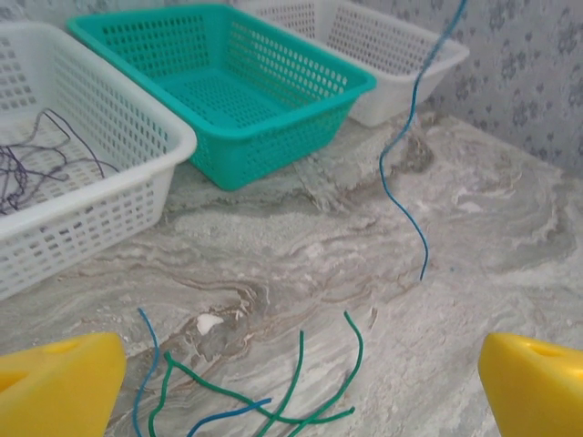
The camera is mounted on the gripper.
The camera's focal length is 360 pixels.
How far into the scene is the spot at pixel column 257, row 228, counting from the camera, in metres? 0.389 metres.
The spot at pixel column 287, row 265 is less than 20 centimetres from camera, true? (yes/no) No.
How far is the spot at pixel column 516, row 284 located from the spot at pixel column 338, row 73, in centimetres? 34.4 centimetres.
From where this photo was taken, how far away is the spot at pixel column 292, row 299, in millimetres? 332 millimetres.
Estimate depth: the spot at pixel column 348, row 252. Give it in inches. 15.0 inches.
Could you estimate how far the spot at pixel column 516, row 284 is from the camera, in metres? 0.382 metres.
